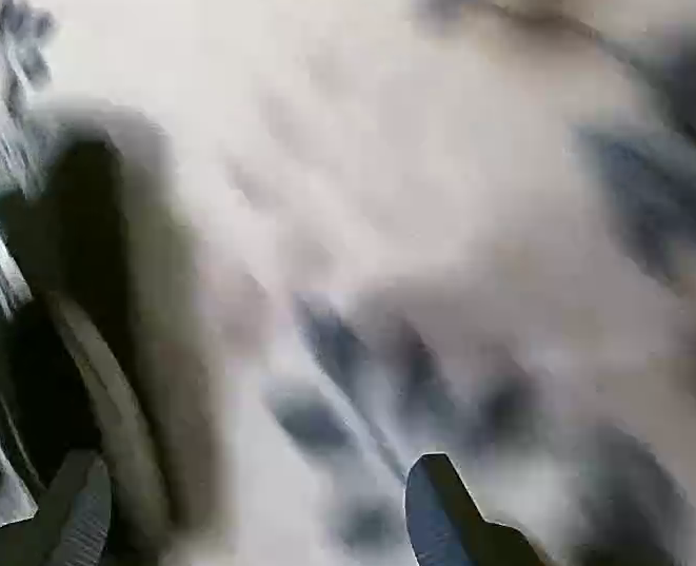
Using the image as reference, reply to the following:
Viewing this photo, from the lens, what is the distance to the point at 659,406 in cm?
13.2

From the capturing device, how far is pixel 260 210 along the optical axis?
0.593 feet

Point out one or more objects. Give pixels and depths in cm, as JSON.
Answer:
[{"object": "floral bedspread", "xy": [627, 111], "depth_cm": 13.0}]

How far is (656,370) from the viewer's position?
0.13 meters

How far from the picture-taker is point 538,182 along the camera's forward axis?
14.2 centimetres

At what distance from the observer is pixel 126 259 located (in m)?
0.21

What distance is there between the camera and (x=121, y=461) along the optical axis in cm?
20.4

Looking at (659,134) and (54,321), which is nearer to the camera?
(659,134)

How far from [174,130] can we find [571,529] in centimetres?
16.2

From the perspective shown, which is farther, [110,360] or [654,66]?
[110,360]

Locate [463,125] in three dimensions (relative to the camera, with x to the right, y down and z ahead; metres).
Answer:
(0.028, -0.037, 0.149)

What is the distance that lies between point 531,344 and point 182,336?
110 mm

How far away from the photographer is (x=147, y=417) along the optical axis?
214 mm

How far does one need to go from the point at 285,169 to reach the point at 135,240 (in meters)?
0.07

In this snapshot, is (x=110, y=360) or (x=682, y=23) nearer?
(x=682, y=23)

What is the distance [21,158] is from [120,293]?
0.06 meters

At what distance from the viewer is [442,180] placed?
0.503 ft

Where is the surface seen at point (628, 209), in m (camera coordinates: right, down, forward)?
(0.062, -0.016, 0.133)
